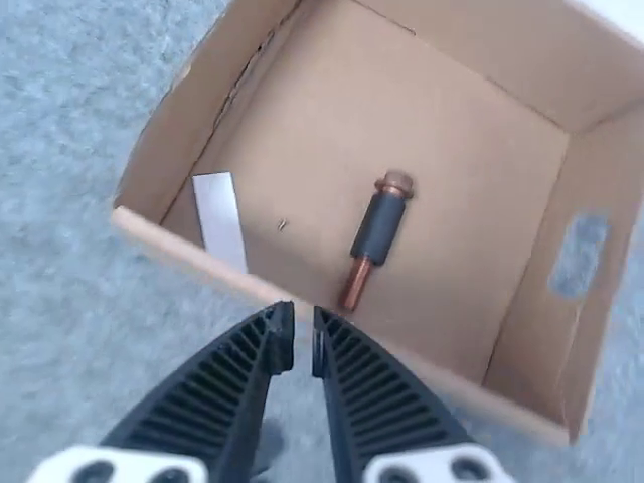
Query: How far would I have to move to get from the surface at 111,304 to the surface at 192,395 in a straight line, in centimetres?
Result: 12.9 centimetres
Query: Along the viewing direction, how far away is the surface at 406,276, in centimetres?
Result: 23.5 centimetres
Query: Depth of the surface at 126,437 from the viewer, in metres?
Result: 0.080 metres
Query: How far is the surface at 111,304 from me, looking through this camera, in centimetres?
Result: 20.2 centimetres
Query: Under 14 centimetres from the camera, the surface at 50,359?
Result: nope
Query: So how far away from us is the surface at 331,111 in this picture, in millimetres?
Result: 240 millimetres
